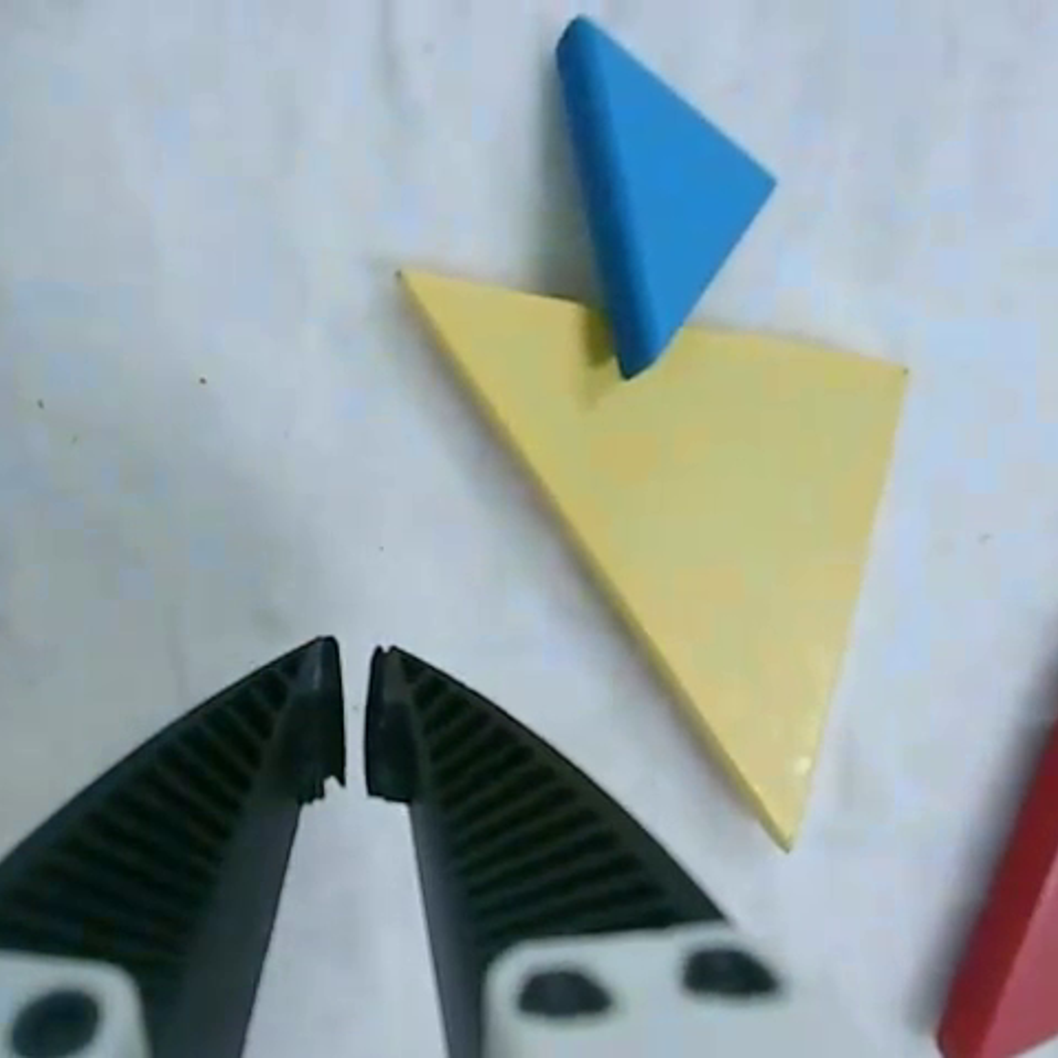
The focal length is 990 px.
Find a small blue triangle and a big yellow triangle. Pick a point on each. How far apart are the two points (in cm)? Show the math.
Small blue triangle: pixel (657, 188), depth ≈ 13.0 cm
Big yellow triangle: pixel (697, 519), depth ≈ 14.1 cm
Gap in the image plane ≈ 4.4 cm
Depth gap = 14.1 - 13.0 = 1.1 cm
Straight-line distance = √(gap in the image plane² + depth gap²) = √(4.4² + 1.1²) = 4.5 cm
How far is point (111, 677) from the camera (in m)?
0.147
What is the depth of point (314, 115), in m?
0.139
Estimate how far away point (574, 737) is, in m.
0.151
